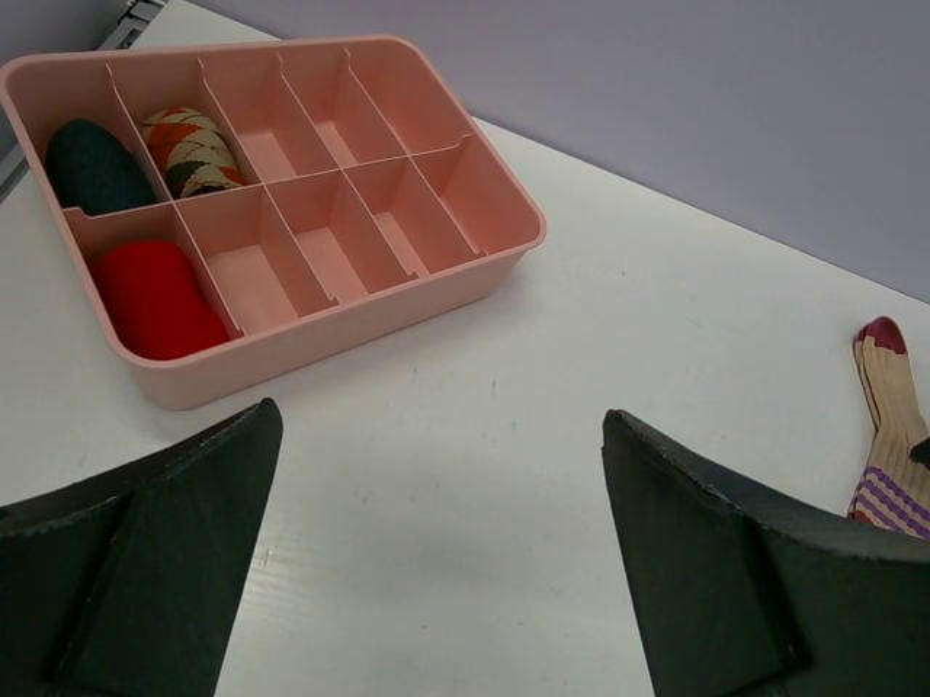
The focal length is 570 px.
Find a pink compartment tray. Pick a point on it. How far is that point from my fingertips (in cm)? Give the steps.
Where the fingertips would meet: at (440, 420), depth ≈ 14.9 cm
Pink compartment tray: at (379, 235), depth ≈ 40.3 cm
Ahead = object depth − fingertip depth = 40.3 − 14.9 = 25.4 cm
Right of the fingertips ≈ -5.3 cm
Down from the fingertips ≈ -10.0 cm
Distance = √(ahead² + right² + down²) = √(25.4² + (-5.3)² + (-10.0)²) = 27.8 cm
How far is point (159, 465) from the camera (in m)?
0.10
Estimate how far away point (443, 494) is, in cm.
39.4
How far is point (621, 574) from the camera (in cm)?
41.1
